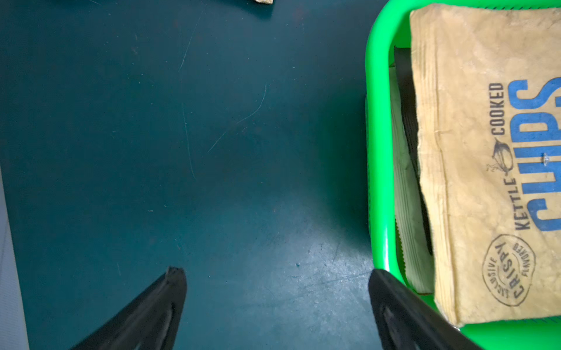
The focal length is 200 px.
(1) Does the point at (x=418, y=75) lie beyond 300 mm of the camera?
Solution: no
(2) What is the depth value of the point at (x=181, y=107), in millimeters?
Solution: ~243 mm
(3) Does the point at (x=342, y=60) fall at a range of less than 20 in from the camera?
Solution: yes
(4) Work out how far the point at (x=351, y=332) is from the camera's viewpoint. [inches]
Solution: ~8.7 in
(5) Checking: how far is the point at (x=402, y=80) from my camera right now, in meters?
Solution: ~0.176 m
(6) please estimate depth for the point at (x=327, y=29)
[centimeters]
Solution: ~24.9 cm
